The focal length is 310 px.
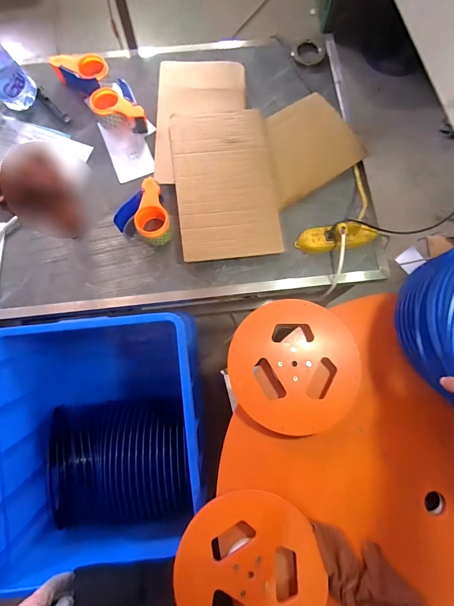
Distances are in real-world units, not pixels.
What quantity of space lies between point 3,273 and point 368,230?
92.6 centimetres

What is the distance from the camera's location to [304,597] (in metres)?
0.561

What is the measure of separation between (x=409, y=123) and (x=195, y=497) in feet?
5.775

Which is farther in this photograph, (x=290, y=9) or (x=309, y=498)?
(x=290, y=9)

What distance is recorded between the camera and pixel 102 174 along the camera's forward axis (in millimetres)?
850

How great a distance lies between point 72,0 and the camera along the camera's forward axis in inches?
62.62

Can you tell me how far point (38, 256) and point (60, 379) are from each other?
36.6 centimetres

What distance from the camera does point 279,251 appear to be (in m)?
0.784

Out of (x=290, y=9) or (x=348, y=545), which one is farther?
(x=290, y=9)

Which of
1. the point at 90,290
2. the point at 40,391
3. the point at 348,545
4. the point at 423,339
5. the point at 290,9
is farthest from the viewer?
the point at 290,9

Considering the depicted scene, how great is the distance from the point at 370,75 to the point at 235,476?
1.979m

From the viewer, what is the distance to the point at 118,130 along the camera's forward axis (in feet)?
2.879

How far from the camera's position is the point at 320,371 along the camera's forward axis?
0.663m

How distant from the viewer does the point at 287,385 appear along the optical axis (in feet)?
2.134

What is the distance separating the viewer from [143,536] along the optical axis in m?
0.823

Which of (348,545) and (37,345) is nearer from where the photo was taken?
(348,545)

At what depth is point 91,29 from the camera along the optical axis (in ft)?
5.418

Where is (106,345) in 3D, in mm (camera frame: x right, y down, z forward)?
(-398, 141, 1035)

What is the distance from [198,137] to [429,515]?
1.025m

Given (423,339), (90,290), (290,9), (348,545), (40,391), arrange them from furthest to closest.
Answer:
(290,9) → (40,391) → (90,290) → (348,545) → (423,339)

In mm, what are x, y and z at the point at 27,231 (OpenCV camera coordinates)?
(-517, -185, 812)

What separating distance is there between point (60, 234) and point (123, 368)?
49.1 cm

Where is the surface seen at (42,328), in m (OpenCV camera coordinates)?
(-0.449, 0.062, 0.762)
